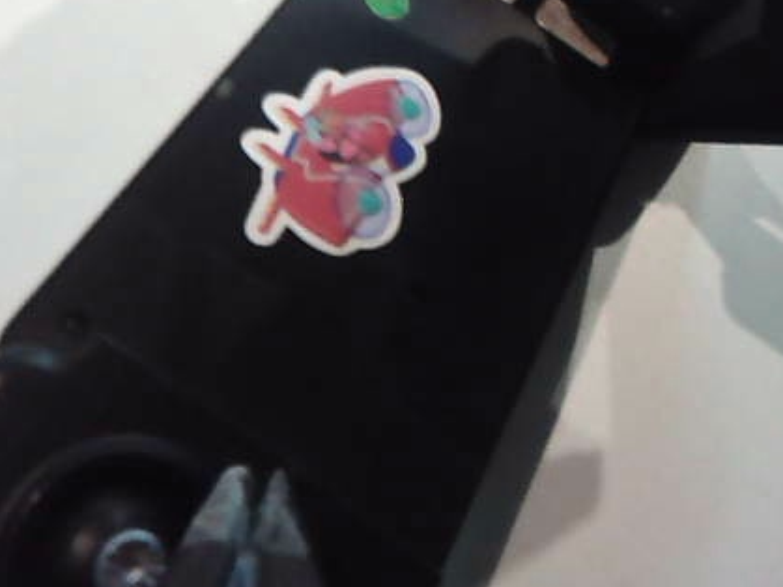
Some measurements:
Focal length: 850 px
Q: Is the controller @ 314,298 within a radius of 5.6 in around the gripper fingertips?
A: Yes
Q: how far to the sticker @ 348,141 from gripper tips in each direction
Report lengths in inches. Reply in plain English.
A: In the tool frame, the sticker @ 348,141 is offset from the fingertips by 0.4 in right, 0.1 in up and 3.5 in forward.
